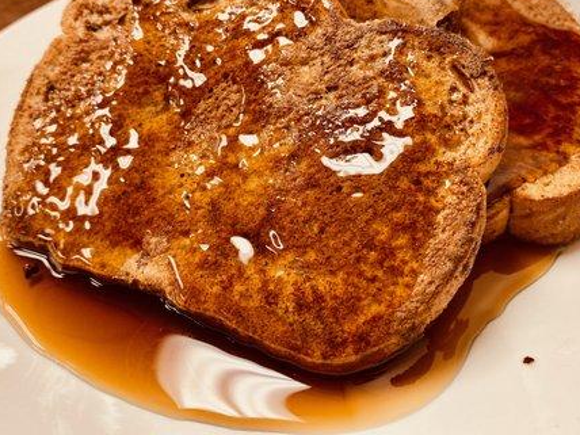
Where along the depth axis is the french toast slice @ [256, 157], counting from the camera, in cm? Digits only.
=> 27.5
